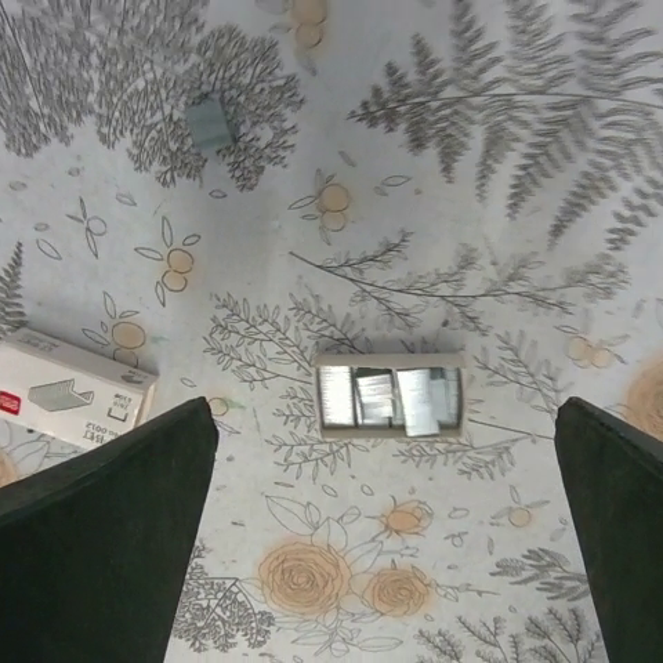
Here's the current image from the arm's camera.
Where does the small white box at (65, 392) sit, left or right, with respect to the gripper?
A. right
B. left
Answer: B
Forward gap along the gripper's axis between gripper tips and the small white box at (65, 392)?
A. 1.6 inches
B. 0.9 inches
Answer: A
